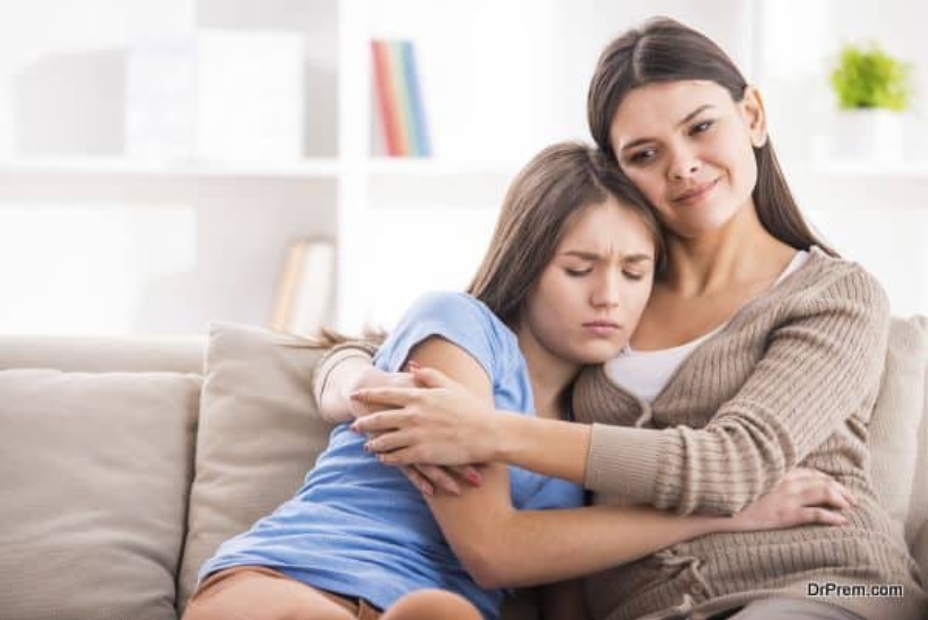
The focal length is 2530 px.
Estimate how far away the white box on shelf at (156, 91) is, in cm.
621.9
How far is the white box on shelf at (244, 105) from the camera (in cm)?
624.2
